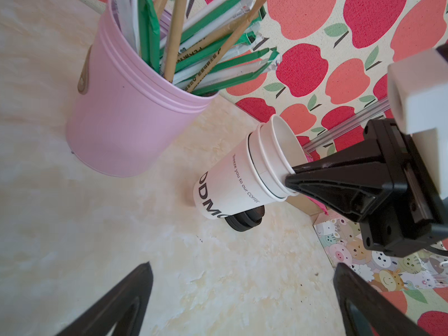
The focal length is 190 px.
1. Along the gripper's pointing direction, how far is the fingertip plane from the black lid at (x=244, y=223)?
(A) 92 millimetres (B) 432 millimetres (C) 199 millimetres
C
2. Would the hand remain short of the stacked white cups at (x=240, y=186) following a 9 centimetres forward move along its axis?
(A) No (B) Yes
B
